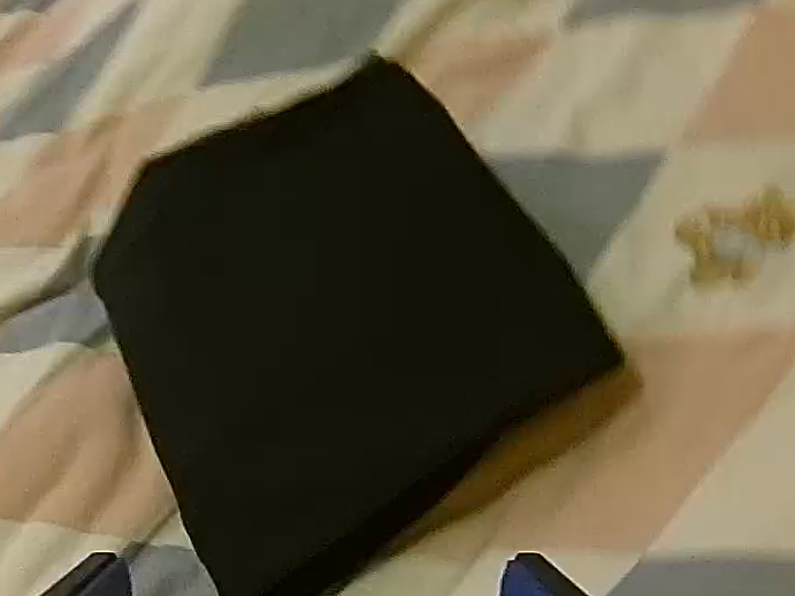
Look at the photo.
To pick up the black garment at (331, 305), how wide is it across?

About 23.1 centimeters, judging by the image.

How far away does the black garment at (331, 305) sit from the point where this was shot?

45.3 centimeters, roughly.

